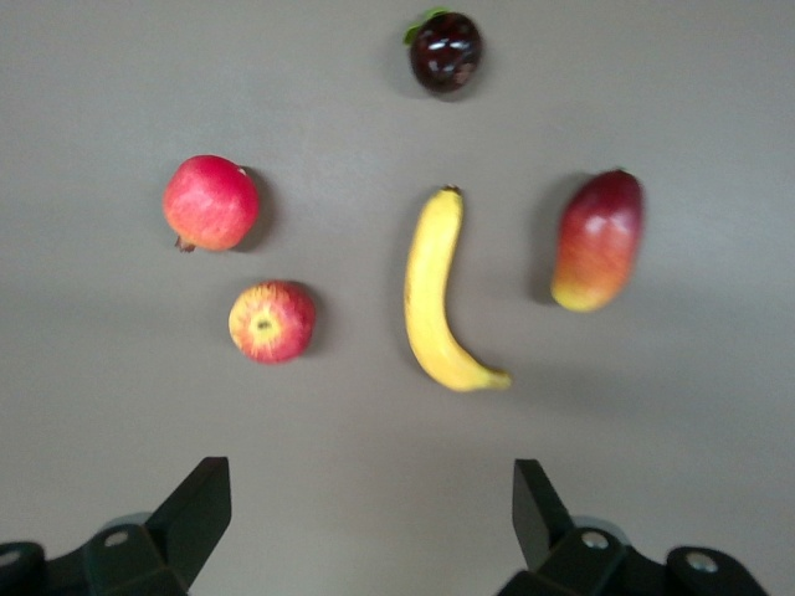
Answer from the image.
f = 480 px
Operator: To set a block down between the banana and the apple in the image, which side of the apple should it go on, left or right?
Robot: Right.
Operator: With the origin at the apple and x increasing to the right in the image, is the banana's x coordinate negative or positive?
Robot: Positive.
